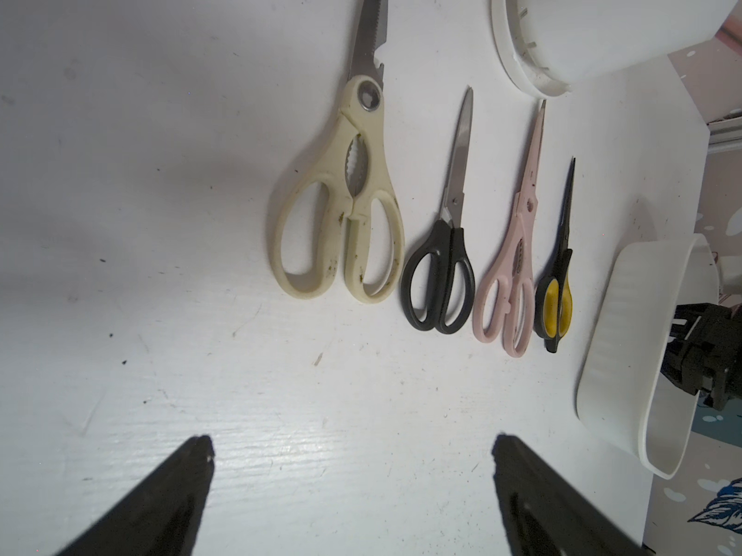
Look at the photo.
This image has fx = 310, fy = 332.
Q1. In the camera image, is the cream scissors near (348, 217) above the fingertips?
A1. Yes.

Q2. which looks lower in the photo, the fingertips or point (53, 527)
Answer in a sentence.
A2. Point (53, 527) is lower in the photo.

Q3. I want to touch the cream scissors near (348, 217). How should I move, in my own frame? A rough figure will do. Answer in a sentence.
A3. That's 0in left, 1in up and 4in forward.

